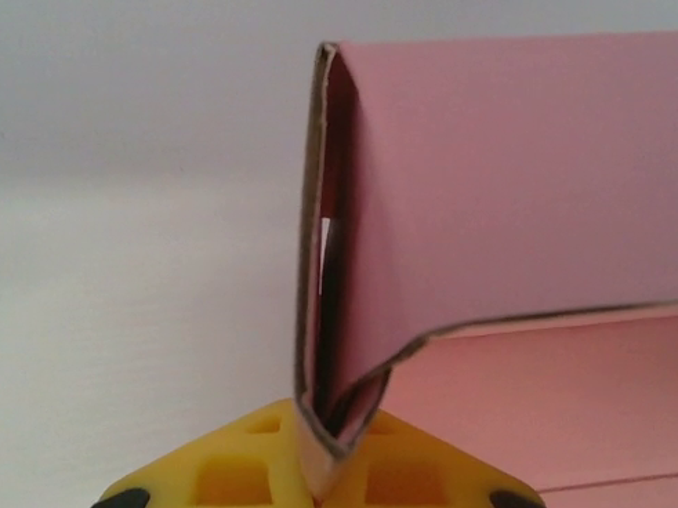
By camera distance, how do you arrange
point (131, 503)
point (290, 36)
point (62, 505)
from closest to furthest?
point (131, 503)
point (62, 505)
point (290, 36)

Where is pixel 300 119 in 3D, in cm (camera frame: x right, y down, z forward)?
(-1.7, -6.0, 24.0)

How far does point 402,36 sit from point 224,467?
23.1cm

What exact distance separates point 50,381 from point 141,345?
36 mm

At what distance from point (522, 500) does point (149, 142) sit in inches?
7.95

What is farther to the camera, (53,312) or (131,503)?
(53,312)

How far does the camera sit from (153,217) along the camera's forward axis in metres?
0.221

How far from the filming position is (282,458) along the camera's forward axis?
0.238ft

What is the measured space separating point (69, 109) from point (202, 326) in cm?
10.4

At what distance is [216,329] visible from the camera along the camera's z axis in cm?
22.5

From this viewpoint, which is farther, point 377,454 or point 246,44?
point 246,44

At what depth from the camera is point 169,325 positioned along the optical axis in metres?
0.220

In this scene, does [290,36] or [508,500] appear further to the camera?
[290,36]

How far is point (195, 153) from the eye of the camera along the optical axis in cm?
22.7

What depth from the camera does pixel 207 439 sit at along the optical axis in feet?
0.249

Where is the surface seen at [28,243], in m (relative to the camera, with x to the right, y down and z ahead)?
(-0.122, -0.004, 0.208)

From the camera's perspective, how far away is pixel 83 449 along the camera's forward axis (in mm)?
209

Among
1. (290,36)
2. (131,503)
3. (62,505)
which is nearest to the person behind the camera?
(131,503)

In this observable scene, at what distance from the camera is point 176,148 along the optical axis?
225mm

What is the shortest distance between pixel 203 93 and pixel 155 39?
0.030 m

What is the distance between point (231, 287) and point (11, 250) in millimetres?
87

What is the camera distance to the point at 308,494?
0.210ft

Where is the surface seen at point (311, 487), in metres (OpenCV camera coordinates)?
(-0.003, 0.028, 0.066)
